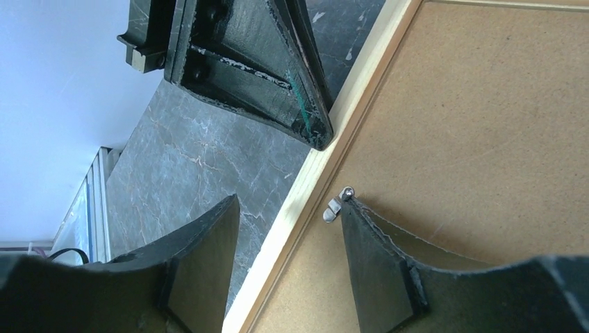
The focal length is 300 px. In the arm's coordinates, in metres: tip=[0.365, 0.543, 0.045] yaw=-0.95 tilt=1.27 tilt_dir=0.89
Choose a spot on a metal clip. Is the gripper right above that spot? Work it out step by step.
Metal clip: at (334, 205)
Going straight down, the gripper lands at: (311, 205)
Error right in the picture: about 0.011 m
Error up in the picture: about 0.000 m
Picture right, in the arm's axes = (cos(yaw), sin(yaw)) = (cos(-0.95), sin(-0.95)) = (0.582, -0.813)
Picture up, in the arm's axes = (-sin(yaw), cos(yaw)) = (0.813, 0.582)
Move = error right * picture right + error up * picture up = 0.011 * (0.582, -0.813) + 0.000 * (0.813, 0.582) = (0.006, -0.009) m
Goal = tip + move = (0.365, 0.543) + (0.006, -0.009) = (0.371, 0.534) m
Distance to move = sqrt(0.006^2 + (-0.009)^2) = 0.011 m
Lined up (within 0.02 m)? 0.011 < 0.02, so yes
